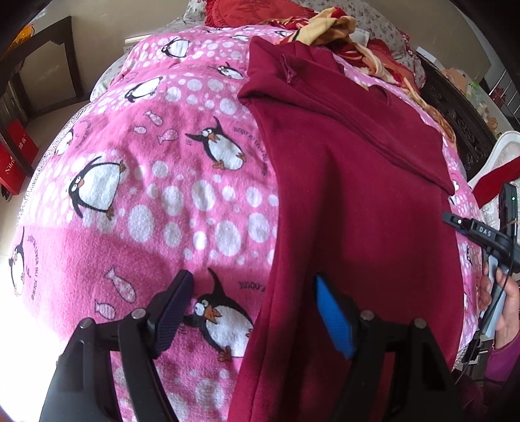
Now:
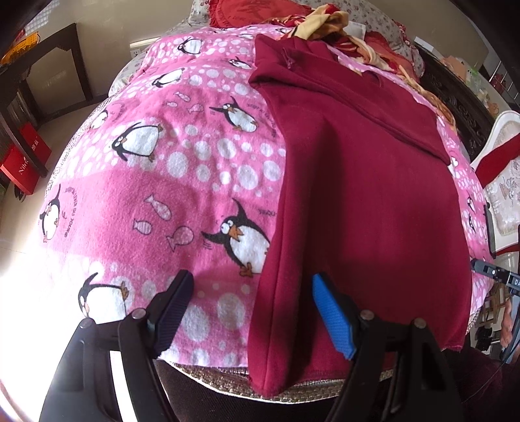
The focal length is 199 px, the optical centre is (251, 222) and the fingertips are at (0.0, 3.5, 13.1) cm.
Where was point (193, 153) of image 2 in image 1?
[160, 206]
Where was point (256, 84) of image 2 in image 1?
[247, 100]
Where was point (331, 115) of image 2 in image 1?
[334, 144]
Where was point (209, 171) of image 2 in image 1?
[180, 233]
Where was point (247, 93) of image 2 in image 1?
[235, 112]
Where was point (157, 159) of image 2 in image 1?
[117, 216]
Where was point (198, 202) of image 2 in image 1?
[167, 276]
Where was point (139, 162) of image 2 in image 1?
[95, 221]
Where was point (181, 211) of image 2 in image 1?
[147, 290]
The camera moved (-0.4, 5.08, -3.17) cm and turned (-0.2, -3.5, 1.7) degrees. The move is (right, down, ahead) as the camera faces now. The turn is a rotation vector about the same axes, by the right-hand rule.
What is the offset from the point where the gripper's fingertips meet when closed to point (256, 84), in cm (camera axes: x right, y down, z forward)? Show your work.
In image 1: (247, 100)
Lens distortion: too large to triangulate
Depth by eye ≈ 21.9 cm
Right of the camera ≈ 0.7 cm
Down from the camera ≈ -18.3 cm
Offset = (right, down, depth) - fingertips = (0.7, -18.3, 21.9) - (0.0, 3.5, 13.1) = (0.7, -21.8, 8.8) cm
Between the fingers? no
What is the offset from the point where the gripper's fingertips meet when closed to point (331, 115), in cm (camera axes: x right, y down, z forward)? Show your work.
In image 1: (334, 144)
Lens distortion: too large to triangulate
Depth by eye ≈ 21.5 cm
Right of the camera ≈ 10.3 cm
Down from the camera ≈ -13.8 cm
Offset = (right, down, depth) - fingertips = (10.3, -13.8, 21.5) - (0.0, 3.5, 13.1) = (10.3, -17.3, 8.4) cm
Between the fingers? no
